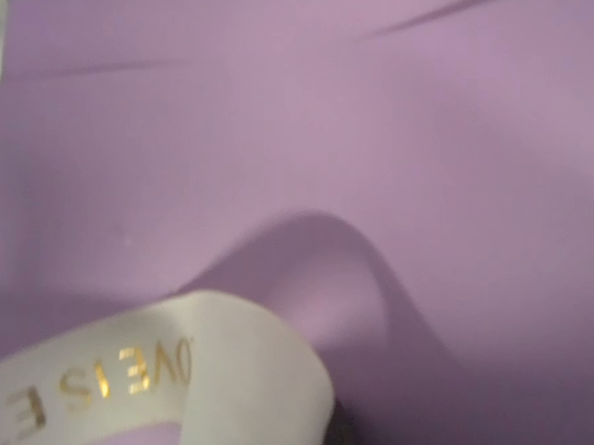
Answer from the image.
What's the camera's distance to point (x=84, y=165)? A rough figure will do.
10 cm.
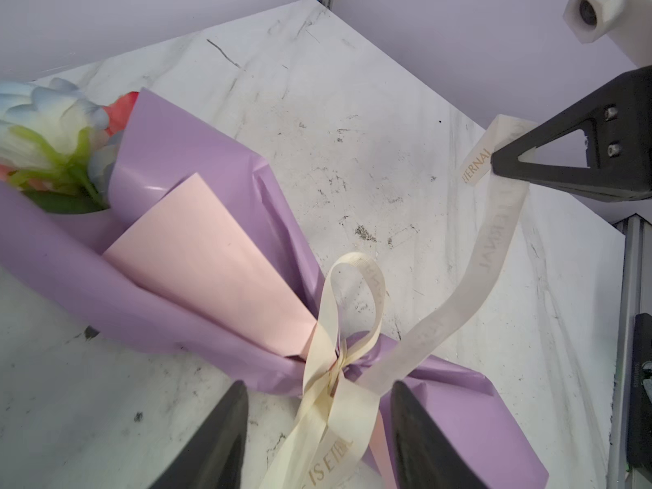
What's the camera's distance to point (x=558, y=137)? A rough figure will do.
19 cm.
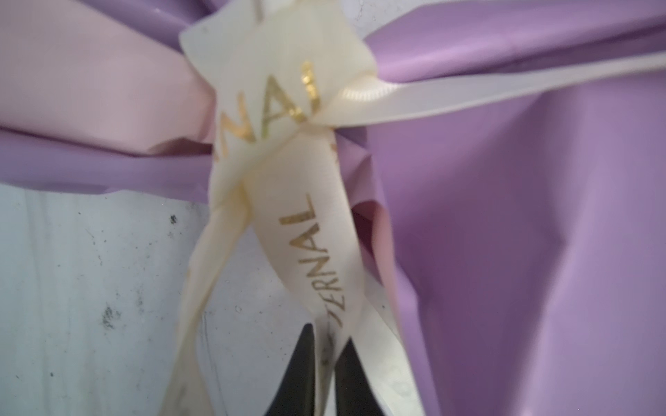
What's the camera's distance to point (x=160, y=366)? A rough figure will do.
17 cm.
